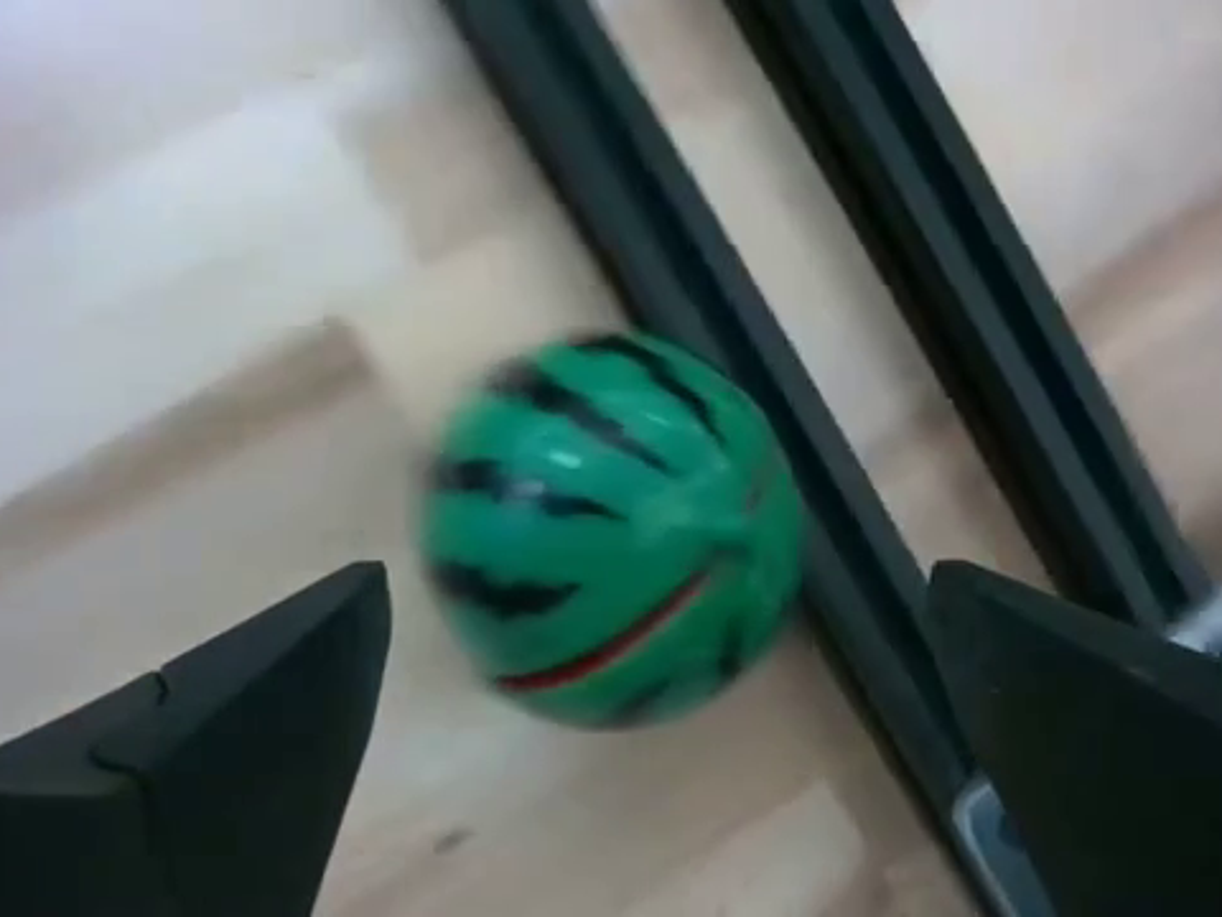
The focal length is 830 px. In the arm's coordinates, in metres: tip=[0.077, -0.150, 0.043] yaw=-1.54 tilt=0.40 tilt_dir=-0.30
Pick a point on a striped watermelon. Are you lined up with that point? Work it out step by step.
Striped watermelon: pixel (612, 510)
Spot straight below the gripper: (677, 594)
Error right in the image: about -0.010 m
Error up in the image: about 0.011 m
Image right, in the arm's axes = (cos(yaw), sin(yaw)) = (cos(-1.54), sin(-1.54)) = (0.031, -1.000)
Image up, in the arm's axes = (-sin(yaw), cos(yaw)) = (1.000, 0.031)
Move = error right * image right + error up * image up = -0.010 * (0.031, -1.000) + 0.011 * (1.000, 0.031) = (0.011, 0.010) m
Target = tip + move = (0.077, -0.150) + (0.011, 0.010) = (0.088, -0.140) m
Distance to move = sqrt(0.011^2 + 0.010^2) = 0.015 m
Lined up (within 0.02 m)? 0.015 < 0.02, so yes
